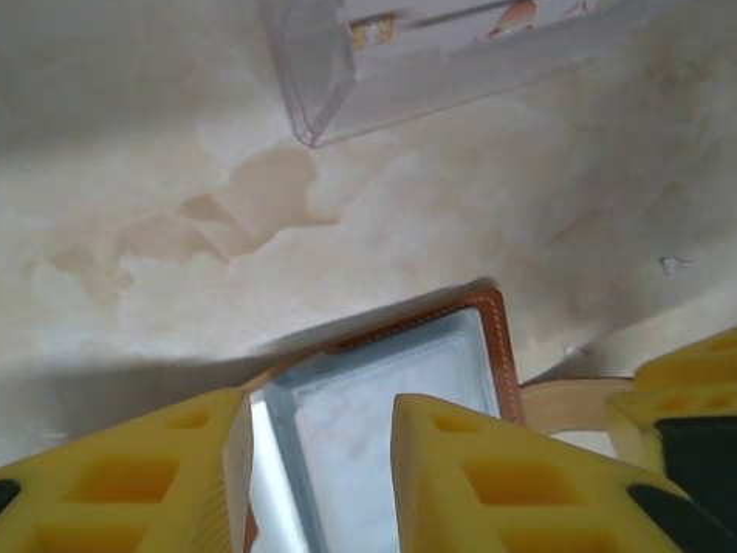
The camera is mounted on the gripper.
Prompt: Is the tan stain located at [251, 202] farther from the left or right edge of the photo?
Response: right

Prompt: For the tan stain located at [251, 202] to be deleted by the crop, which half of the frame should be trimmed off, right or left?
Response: left

